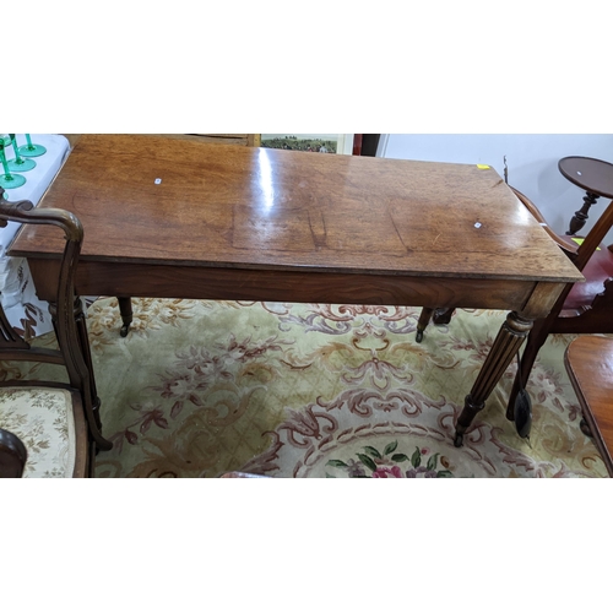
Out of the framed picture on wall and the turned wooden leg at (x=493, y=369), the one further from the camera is the framed picture on wall.
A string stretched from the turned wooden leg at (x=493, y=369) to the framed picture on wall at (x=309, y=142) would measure 4.1 ft.
